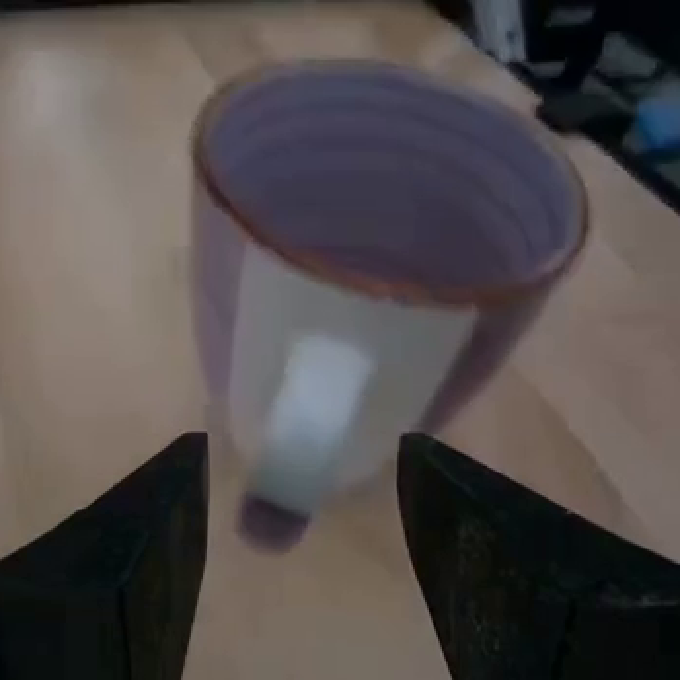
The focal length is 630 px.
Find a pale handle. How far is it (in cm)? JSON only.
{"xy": [316, 408], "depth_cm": 12.2}
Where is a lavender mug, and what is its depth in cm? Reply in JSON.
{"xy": [441, 184], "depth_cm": 17.1}
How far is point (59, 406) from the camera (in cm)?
21.0
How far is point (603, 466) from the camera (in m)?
0.22
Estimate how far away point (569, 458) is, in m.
0.22
